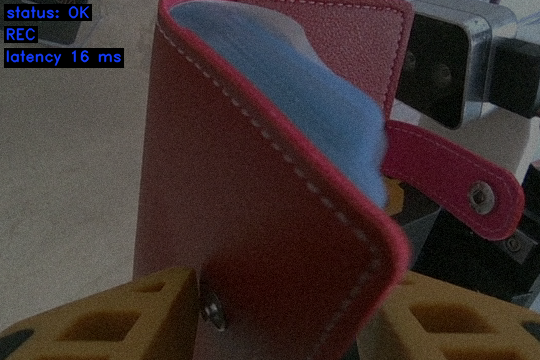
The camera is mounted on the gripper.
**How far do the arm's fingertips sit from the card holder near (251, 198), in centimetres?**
3.5 cm

